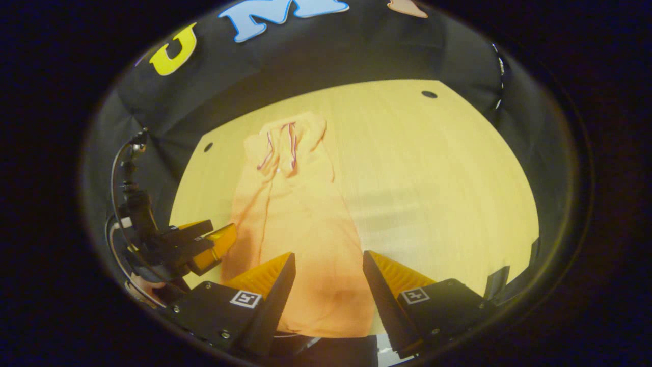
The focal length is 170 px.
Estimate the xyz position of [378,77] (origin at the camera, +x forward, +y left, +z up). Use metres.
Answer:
(0.473, -0.202, 0.485)

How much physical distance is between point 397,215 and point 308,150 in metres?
0.240

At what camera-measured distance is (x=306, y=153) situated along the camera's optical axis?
35.3 cm

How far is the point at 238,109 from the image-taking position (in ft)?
1.936

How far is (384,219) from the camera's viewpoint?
0.248 m

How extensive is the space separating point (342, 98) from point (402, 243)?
1.648 feet

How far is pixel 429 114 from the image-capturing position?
1.094 feet

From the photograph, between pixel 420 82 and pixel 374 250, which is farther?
pixel 420 82

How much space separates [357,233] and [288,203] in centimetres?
14.2

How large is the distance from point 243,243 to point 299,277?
5.43 inches

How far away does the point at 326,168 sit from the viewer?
1.062ft

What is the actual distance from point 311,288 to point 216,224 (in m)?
0.292

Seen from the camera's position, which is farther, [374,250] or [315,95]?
[315,95]

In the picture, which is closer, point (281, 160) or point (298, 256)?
point (298, 256)

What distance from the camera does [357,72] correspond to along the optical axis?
0.460 m

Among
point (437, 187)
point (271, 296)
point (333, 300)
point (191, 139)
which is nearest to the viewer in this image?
point (271, 296)

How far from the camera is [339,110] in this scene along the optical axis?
16.86 inches

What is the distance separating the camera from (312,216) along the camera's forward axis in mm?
277

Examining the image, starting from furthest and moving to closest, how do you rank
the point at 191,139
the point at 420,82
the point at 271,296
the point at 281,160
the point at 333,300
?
the point at 191,139 → the point at 420,82 → the point at 281,160 → the point at 333,300 → the point at 271,296

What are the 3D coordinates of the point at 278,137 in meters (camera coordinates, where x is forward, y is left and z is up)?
(0.408, 0.129, 0.153)

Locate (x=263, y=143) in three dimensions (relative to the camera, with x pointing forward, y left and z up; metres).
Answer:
(0.420, 0.179, 0.142)

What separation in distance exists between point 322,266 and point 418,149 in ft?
1.021

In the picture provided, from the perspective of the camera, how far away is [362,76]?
0.474 meters
